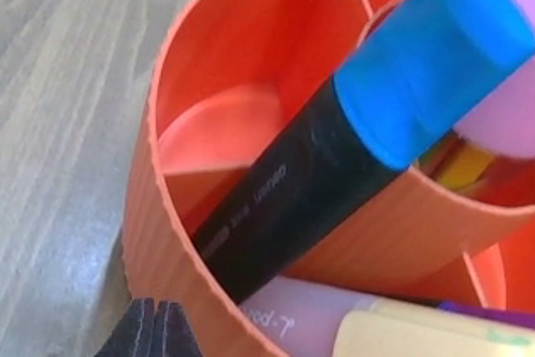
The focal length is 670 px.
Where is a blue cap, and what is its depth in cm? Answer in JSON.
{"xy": [457, 38], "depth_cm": 11.1}
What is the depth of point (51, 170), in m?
0.259
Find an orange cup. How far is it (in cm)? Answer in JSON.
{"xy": [251, 48], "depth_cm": 23.6}
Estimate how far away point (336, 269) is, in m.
0.178
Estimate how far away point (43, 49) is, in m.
0.281
